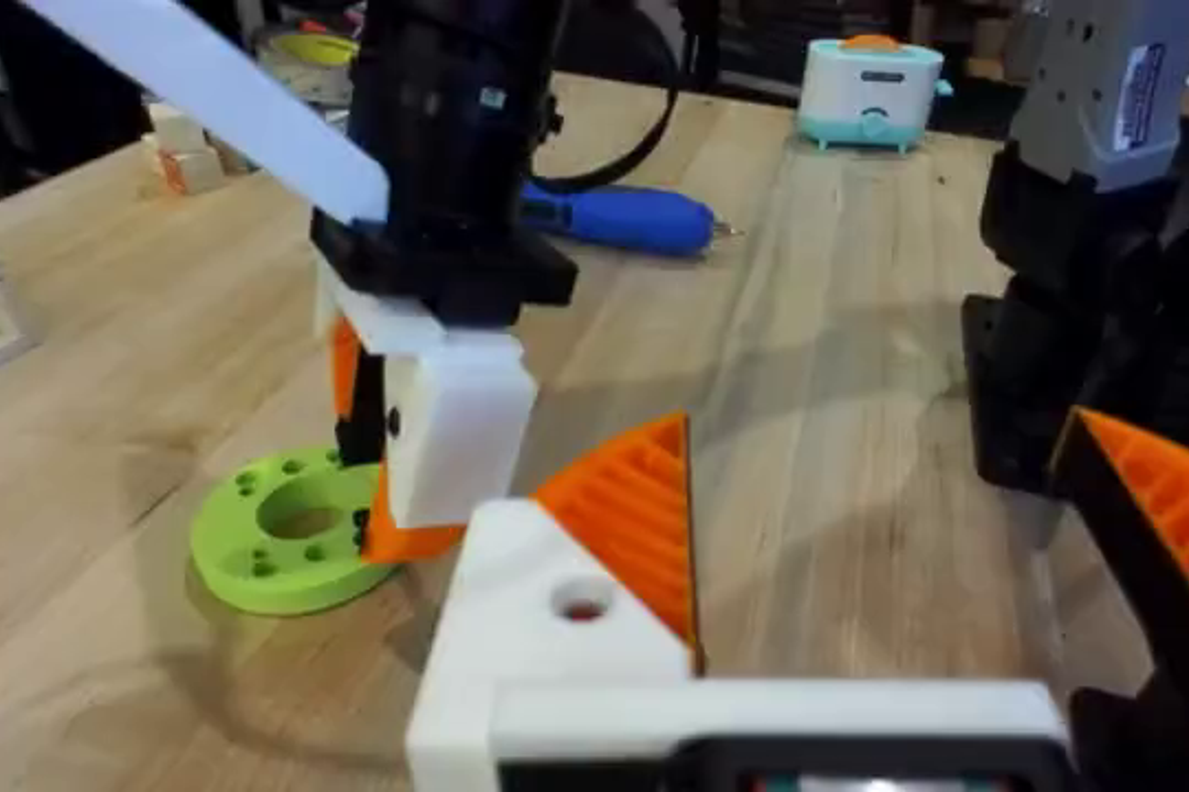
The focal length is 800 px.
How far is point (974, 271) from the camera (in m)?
0.630
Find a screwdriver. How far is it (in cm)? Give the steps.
Location: (635, 218)
Edges: (623, 248), (630, 189)
Apparent span = sqrt((630 - 623)^2 + (248 - 189)^2) = 59 px
Physical span: about 4.2 cm
Depth = focal length * physical span / apparent span = 800 * 4.2 / 59 = 56.9 cm
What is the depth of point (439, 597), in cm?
34.0
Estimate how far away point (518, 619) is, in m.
0.107
